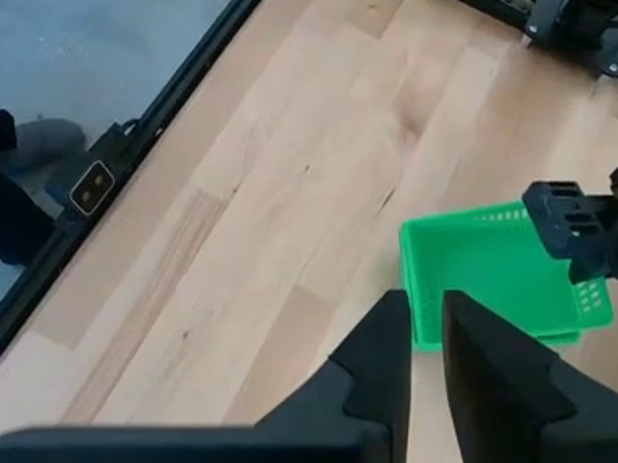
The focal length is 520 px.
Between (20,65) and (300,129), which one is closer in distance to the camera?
(300,129)

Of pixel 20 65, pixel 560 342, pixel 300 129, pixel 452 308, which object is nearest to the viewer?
pixel 452 308

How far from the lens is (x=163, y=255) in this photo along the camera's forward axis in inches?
19.87

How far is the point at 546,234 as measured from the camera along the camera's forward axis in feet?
1.111

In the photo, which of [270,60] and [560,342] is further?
[270,60]

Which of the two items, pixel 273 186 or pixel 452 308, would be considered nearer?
pixel 452 308

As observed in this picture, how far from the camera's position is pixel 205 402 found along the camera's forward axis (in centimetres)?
46.2

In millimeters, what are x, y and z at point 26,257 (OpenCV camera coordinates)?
(-657, 60, 1308)

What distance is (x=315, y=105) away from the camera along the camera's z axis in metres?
0.570

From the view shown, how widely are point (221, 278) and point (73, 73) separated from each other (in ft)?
4.042

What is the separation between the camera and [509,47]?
61.8cm

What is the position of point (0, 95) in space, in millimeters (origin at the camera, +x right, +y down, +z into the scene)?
(-798, -355, 1453)

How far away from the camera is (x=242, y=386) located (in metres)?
0.468

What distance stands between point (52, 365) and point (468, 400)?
18.14 inches

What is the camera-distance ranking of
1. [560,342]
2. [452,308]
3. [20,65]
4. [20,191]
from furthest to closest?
[20,65]
[20,191]
[560,342]
[452,308]

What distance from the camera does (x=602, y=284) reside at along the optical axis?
44.3cm

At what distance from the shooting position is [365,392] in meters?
0.064

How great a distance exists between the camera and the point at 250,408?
1.516ft

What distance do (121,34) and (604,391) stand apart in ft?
5.551

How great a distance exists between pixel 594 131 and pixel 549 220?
0.326m

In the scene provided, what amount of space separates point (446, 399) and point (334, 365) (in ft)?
1.448

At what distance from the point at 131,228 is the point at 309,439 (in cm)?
50.5

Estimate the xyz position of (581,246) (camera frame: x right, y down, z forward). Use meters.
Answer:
(0.181, 0.010, 0.331)
